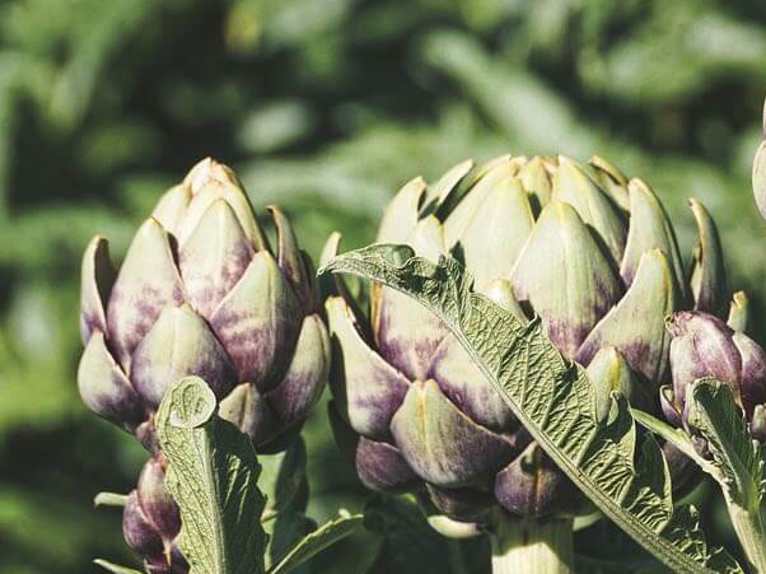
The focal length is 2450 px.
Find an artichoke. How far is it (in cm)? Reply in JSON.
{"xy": [527, 271], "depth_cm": 65.1}
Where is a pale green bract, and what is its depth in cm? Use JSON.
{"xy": [570, 424], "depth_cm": 63.0}
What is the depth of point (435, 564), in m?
0.767
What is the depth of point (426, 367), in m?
0.655
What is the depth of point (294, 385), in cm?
66.0
